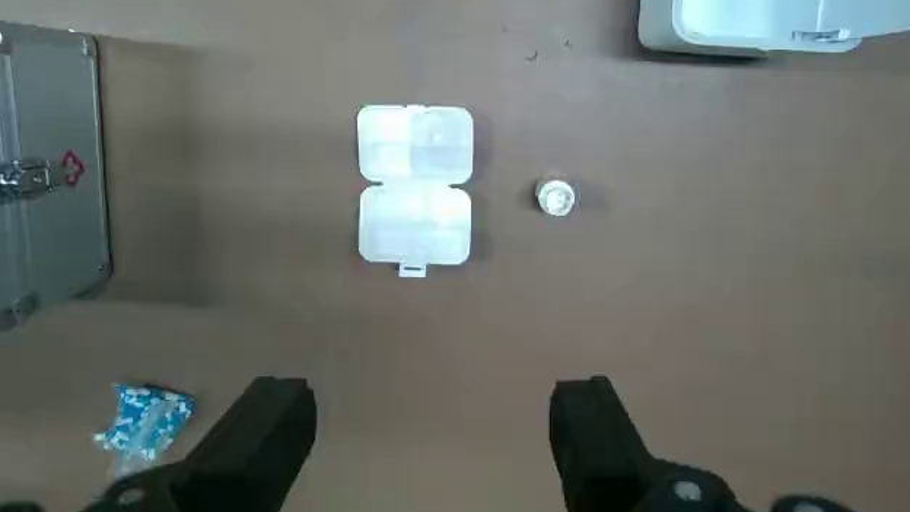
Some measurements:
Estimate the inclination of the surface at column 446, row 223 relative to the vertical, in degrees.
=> approx. 82°
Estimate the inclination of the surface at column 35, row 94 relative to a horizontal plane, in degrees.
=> approx. 88°
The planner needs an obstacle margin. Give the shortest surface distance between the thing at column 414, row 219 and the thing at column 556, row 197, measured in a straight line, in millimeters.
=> approx. 62 millimeters
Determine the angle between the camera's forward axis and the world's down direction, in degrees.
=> approx. 17°
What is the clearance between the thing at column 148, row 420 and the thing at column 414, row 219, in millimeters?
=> approx. 259 millimeters
